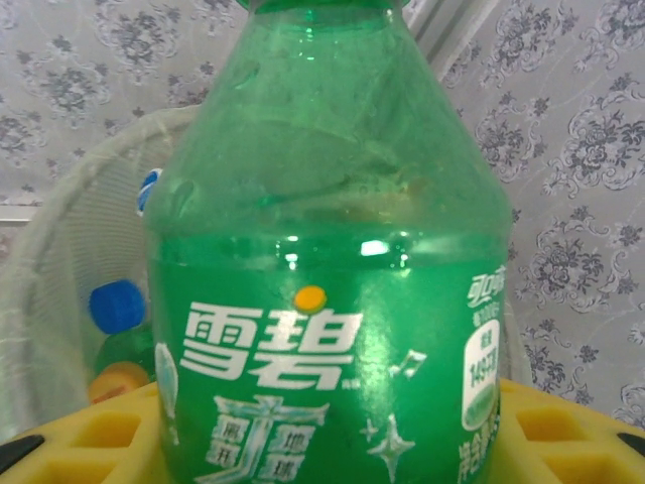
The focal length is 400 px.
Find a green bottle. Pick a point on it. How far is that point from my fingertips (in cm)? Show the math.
Where the fingertips would meet: pixel (328, 391), depth ≈ 9.3 cm
Green bottle: pixel (323, 252), depth ≈ 5.3 cm
Ahead = object depth - fingertip depth = 5.3 - 9.3 = -4.0 cm
Right of the fingertips ≈ -0.1 cm
Down from the fingertips ≈ -3.4 cm
Total distance = √(ahead² + right² + down²) = √((-4.0)² + (-0.1)² + (-3.4)²) = 5.3 cm
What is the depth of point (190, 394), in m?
0.058
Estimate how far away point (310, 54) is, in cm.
6.7
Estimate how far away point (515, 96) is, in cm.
31.9
